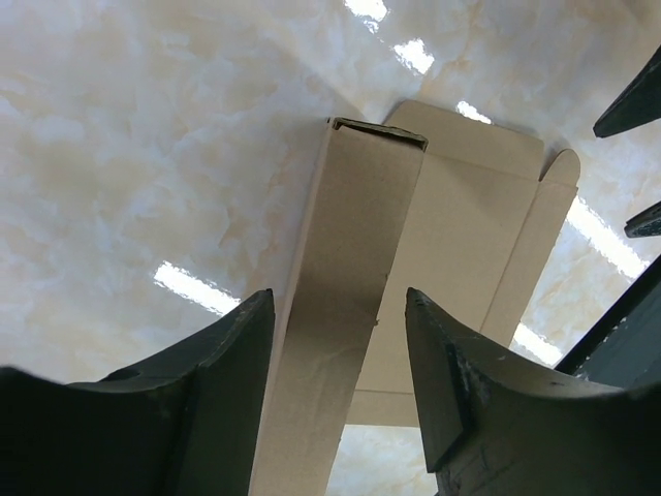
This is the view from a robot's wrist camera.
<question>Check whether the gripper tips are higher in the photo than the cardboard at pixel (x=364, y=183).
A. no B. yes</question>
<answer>A.</answer>
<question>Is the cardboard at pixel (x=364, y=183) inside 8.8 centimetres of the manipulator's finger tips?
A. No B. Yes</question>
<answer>B.</answer>
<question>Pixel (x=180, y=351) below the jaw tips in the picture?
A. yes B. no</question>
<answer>A.</answer>
